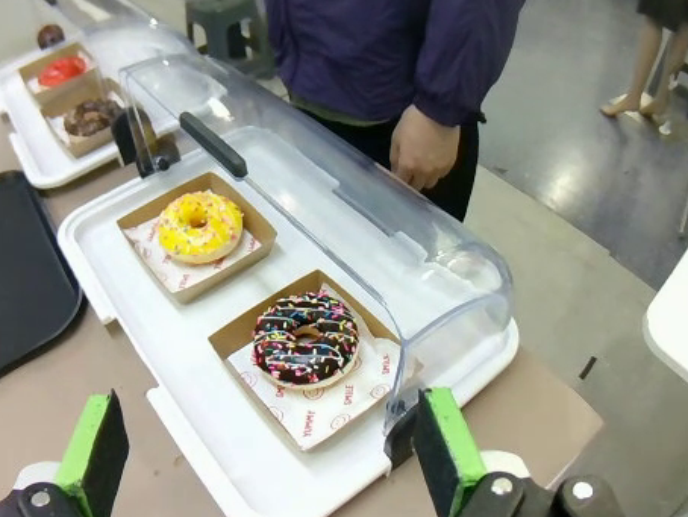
From the camera's point of view, is the spot at (185,308) or the spot at (661,267) farther away? -> spot at (661,267)
Would the spot at (520,314) be more than 300 cm from the camera in this shot? Return a boolean. -> false
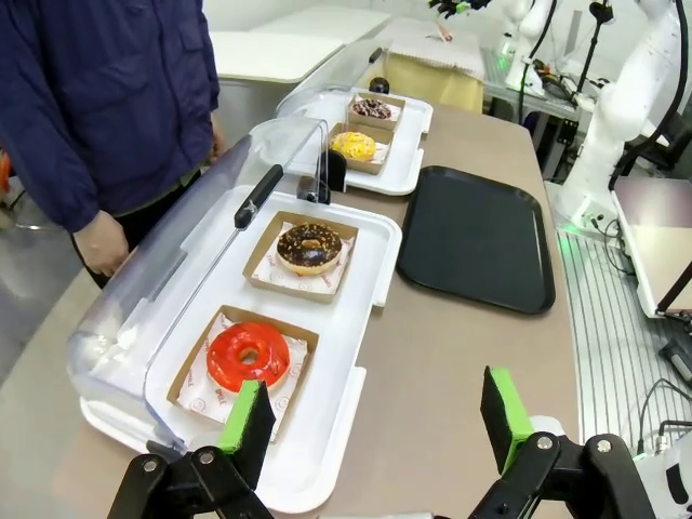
From the camera's point of view, is the spot at (537,243) or the spot at (541,397) farther away? -> spot at (537,243)
Would the spot at (275,461) be more than 20 cm from the camera in this shot? Return a boolean. -> true
